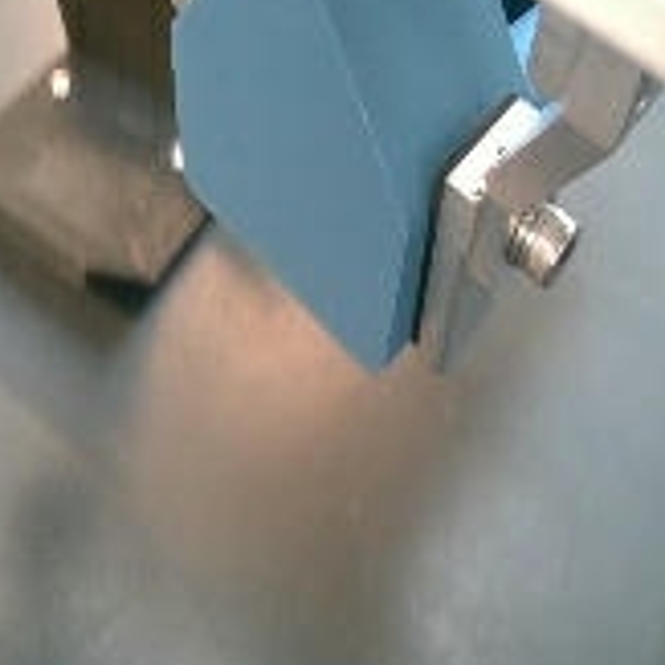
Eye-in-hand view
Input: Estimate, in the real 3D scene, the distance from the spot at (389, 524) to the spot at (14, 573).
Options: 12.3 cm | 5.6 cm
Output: 12.3 cm
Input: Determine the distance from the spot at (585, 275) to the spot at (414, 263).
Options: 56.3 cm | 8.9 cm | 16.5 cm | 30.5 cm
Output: 16.5 cm
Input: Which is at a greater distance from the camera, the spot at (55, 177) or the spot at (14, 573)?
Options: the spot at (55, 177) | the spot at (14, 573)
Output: the spot at (55, 177)
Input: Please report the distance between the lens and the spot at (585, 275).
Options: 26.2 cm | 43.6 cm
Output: 26.2 cm
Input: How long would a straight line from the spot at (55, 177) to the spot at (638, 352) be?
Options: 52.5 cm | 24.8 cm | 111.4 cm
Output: 24.8 cm
